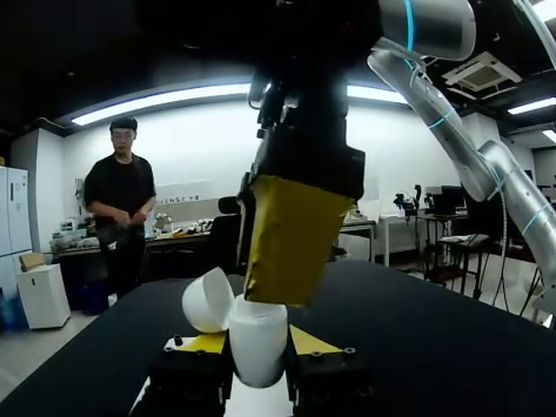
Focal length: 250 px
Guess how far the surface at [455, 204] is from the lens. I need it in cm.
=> 255.5cm
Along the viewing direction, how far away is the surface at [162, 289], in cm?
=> 55.9cm
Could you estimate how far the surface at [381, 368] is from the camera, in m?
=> 0.211m
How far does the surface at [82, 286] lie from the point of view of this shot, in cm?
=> 206.7cm
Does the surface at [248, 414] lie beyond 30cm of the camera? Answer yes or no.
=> No
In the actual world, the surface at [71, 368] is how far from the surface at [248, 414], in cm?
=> 25.4cm
